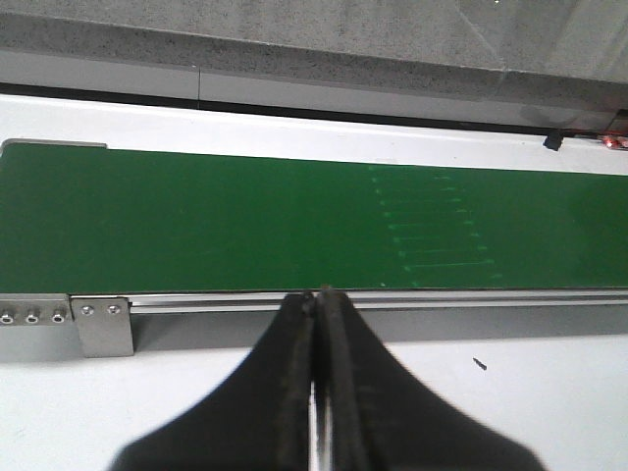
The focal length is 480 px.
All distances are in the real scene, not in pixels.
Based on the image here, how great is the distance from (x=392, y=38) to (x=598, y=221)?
0.320 m

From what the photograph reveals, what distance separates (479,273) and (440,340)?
0.242 ft

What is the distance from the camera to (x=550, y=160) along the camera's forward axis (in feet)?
2.160

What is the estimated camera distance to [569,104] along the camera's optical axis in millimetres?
653

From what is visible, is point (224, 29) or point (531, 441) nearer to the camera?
point (531, 441)

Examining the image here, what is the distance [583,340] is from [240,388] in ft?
1.491

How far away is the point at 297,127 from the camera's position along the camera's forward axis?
23.78 inches

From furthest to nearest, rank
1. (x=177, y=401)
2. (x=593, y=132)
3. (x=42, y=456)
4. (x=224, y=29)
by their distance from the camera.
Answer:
(x=593, y=132) → (x=224, y=29) → (x=177, y=401) → (x=42, y=456)

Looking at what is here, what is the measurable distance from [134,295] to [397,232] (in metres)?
0.206

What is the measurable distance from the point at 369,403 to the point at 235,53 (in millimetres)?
520

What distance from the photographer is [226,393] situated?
7.3 centimetres

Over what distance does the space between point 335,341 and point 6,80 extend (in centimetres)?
59.2

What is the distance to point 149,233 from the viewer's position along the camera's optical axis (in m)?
0.348

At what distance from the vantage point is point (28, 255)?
1.035 ft

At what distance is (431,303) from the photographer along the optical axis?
365 mm

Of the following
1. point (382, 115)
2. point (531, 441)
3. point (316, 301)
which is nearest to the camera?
point (316, 301)

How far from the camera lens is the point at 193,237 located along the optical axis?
0.352 m

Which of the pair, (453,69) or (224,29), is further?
(453,69)

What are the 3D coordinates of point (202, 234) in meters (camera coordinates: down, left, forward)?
(0.015, 0.083, 0.357)

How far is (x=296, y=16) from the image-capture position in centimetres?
59.8

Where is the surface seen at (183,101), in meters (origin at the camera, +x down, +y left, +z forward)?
(-0.137, 0.160, 0.586)

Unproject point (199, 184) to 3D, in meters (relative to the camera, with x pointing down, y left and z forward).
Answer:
(-0.024, 0.094, 0.395)

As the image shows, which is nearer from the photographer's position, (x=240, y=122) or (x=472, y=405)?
(x=472, y=405)
